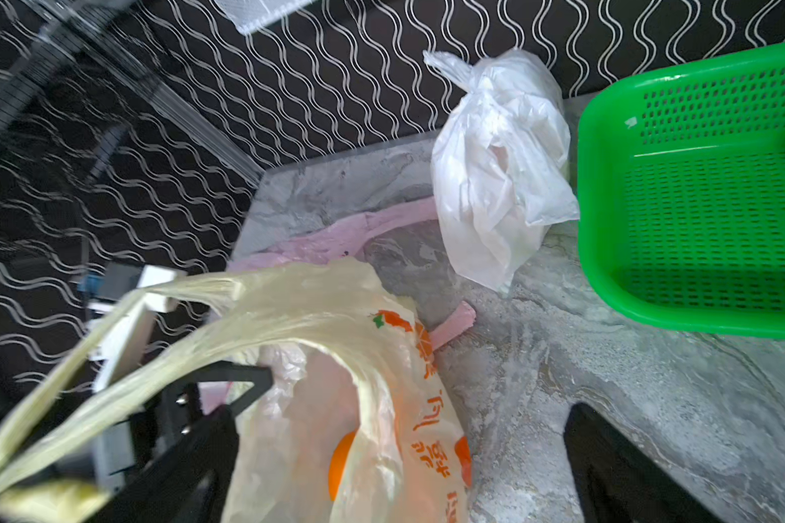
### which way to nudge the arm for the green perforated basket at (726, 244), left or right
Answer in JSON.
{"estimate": "right"}

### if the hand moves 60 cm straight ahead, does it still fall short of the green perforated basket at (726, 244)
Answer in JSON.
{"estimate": false}

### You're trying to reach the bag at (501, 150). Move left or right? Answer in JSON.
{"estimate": "right"}

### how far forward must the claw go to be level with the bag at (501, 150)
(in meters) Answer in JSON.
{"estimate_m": 0.295}

